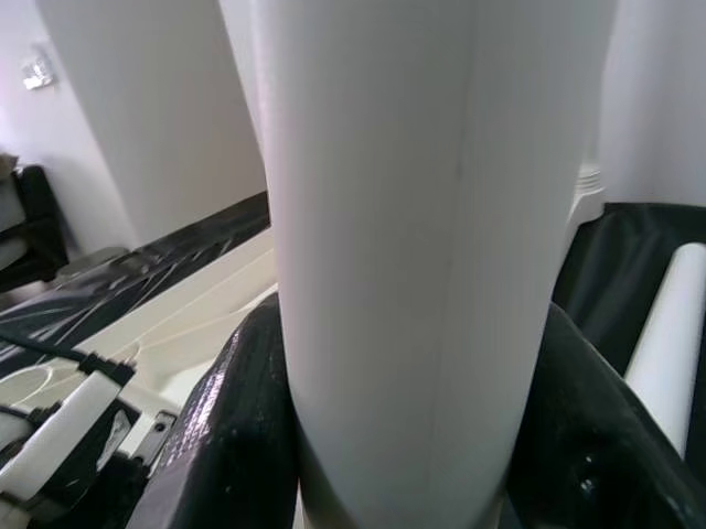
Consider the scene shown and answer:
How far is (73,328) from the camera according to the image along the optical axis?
21.64 inches

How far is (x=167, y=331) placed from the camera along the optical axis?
41.0 centimetres

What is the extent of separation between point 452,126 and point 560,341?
36mm

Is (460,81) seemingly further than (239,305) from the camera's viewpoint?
No

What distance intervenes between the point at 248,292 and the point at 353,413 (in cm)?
42.3

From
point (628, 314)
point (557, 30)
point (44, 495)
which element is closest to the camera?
point (557, 30)

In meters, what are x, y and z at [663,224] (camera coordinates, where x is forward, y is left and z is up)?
(0.471, -0.332, 0.035)

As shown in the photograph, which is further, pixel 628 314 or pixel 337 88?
pixel 628 314

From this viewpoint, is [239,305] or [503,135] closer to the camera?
[503,135]

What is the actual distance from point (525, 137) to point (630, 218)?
523 millimetres

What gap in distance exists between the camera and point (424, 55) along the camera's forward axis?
0.160 feet

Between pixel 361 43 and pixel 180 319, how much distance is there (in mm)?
415

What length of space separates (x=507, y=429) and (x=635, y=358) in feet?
0.873

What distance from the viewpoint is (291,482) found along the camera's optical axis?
0.062m

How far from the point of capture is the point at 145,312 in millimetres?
427

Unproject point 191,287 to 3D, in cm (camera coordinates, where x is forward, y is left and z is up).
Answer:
(46.9, 17.2, -3.2)

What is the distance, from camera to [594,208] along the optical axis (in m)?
0.477

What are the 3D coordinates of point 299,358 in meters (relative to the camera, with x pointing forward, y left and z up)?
(0.058, 0.007, -0.013)

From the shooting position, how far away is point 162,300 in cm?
44.5

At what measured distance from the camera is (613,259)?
419mm

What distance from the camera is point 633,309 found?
34.7cm

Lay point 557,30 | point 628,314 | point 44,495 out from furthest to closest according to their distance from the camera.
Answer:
point 628,314
point 44,495
point 557,30
